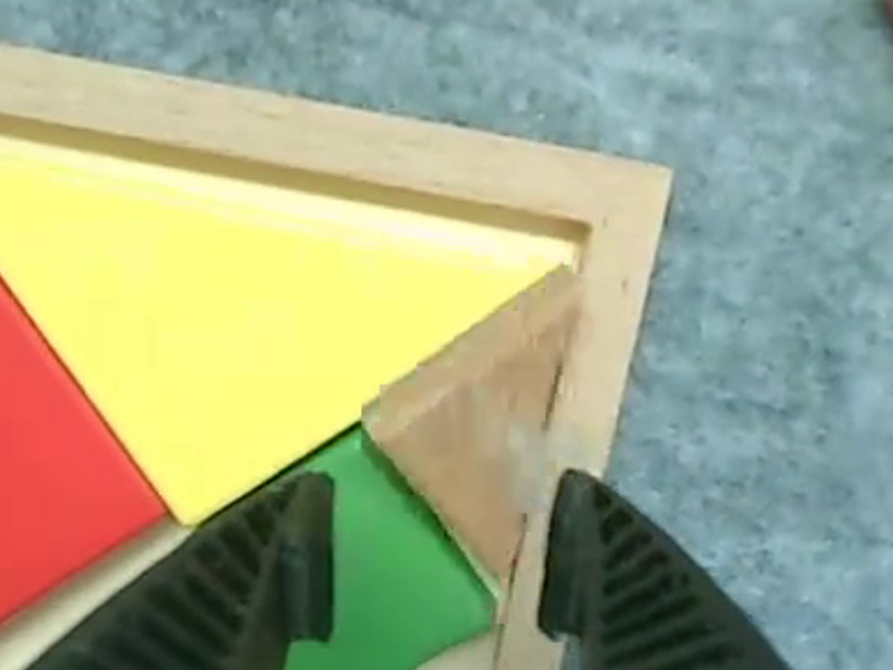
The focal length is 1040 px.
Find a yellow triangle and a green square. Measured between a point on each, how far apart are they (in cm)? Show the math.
Yellow triangle: pixel (229, 316), depth ≈ 15.0 cm
Green square: pixel (413, 599), depth ≈ 15.4 cm
Offset in the image plane ≈ 5.0 cm
Depth offset = 15.4 - 15.0 = 0.4 cm
Distance = √(offset in the image plane² + depth offset²) = √(5.0² + 0.4²) = 5.0 cm
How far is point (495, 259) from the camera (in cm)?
14.6
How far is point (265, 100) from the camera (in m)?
0.145
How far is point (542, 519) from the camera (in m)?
0.153
